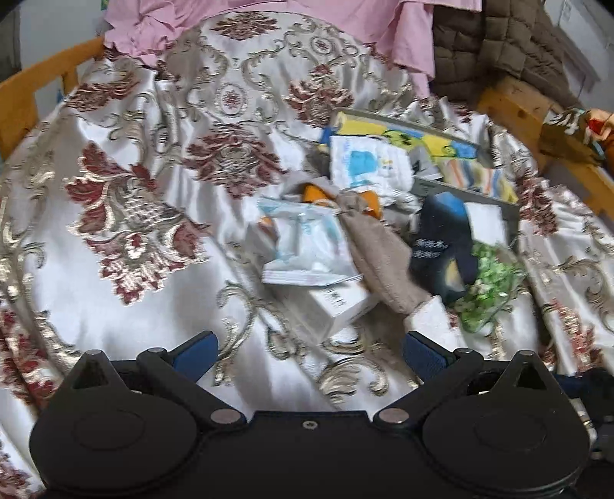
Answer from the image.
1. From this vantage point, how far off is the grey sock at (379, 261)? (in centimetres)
24
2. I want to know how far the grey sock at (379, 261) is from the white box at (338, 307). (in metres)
0.05
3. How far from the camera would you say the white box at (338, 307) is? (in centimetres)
23
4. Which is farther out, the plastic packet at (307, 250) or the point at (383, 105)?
point at (383, 105)
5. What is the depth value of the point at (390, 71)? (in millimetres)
617
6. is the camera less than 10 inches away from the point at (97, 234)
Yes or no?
Yes
